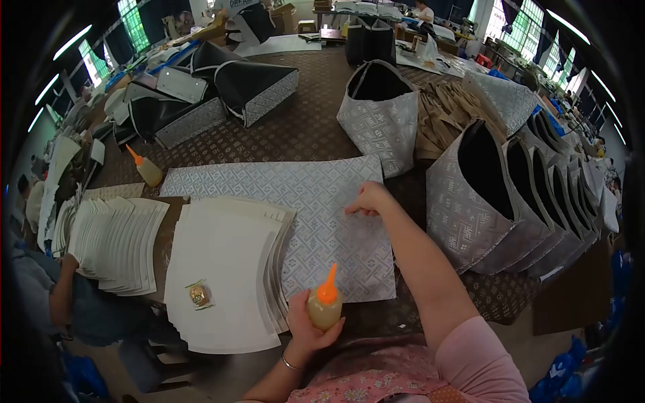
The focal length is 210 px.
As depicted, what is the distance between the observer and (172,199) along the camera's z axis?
0.49 metres

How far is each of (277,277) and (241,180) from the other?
28.1 centimetres

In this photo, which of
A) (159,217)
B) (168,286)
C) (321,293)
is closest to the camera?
(321,293)

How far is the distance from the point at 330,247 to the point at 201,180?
42.3 centimetres

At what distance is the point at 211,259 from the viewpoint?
388 mm

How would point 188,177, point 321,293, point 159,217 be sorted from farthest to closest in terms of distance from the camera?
1. point 188,177
2. point 159,217
3. point 321,293

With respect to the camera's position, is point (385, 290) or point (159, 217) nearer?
point (385, 290)

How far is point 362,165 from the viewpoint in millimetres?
529

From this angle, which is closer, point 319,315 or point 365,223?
point 319,315

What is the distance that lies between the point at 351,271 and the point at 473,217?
0.877 ft

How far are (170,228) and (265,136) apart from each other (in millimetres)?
402

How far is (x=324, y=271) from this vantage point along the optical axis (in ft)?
1.38

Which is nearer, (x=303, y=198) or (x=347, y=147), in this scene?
(x=303, y=198)

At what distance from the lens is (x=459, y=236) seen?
11.97 inches

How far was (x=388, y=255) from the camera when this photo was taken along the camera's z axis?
1.397 ft

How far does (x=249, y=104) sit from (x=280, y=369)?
2.288ft

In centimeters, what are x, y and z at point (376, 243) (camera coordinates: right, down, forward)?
(11.6, 8.7, 45.0)

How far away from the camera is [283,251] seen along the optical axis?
443 millimetres

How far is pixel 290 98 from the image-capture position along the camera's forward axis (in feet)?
2.35

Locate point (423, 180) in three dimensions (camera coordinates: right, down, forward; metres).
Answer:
(0.268, -0.067, 0.518)

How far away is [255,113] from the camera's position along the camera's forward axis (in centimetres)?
61.5

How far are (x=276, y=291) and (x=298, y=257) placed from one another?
9.0cm

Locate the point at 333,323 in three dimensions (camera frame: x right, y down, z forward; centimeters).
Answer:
(1.5, 20.7, 32.0)
